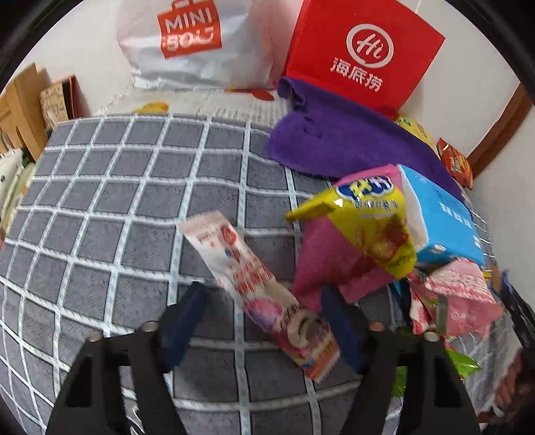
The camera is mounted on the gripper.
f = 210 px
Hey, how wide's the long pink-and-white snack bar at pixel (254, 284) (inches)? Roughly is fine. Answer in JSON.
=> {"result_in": 1}
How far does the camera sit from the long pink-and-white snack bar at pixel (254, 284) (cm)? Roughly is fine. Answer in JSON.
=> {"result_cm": 11}
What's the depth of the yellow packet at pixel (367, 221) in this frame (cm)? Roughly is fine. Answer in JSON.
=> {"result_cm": 10}
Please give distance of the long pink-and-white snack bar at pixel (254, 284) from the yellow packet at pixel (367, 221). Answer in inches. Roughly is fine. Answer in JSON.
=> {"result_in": 3}
